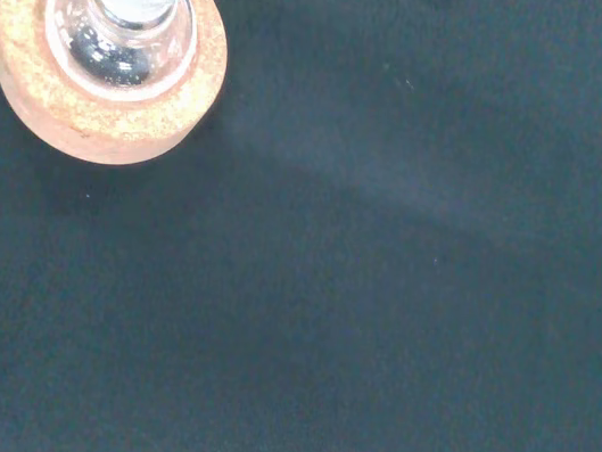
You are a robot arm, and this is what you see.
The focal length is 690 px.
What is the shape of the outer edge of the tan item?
Round

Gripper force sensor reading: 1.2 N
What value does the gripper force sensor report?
1.2 N

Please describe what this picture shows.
A clear, glossy object, apparently glass, sits in a round, tan, cork-like ring at the upper left of a plain dark surface.

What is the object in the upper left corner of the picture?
It is a tan, cork-like ring holding a clear, glossy object.

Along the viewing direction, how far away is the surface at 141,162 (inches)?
Along the camera's viewing axis, the surface at 141,162 is 11 inches out.

